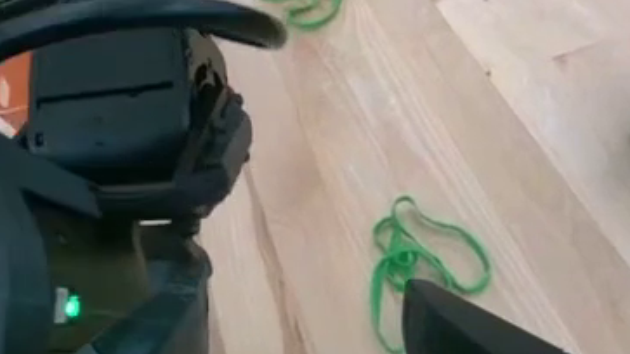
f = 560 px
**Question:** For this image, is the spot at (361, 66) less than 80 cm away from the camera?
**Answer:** Yes

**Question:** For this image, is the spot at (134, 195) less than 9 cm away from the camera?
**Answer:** No

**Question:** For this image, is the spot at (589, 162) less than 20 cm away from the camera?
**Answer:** No

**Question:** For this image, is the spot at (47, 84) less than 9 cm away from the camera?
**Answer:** No

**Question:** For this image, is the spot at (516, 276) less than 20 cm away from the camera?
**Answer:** No

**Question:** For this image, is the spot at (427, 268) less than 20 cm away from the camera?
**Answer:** No

